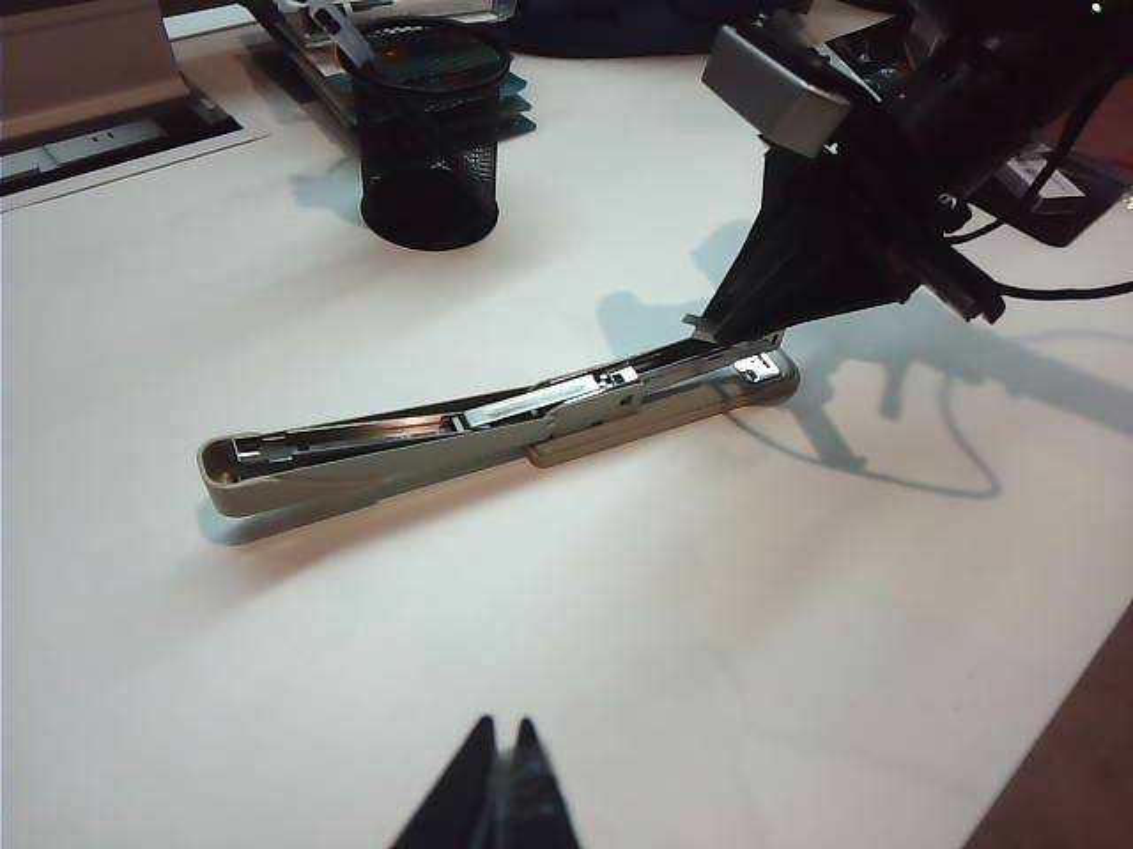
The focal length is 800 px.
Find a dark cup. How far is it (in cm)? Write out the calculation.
Location: (427, 98)
Opposite edges: (360, 129), (496, 139)
Size in pixels = sqrt((496 - 360)**2 + (139 - 129)**2) = 136 px
Real size ~ 7.7 cm
Distance from the camera = focal length * real size / size in pixels = 800 * 7.7 / 136 = 45.3 cm
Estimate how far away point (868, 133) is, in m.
0.33
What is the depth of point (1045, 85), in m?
0.32
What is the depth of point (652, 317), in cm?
46.5
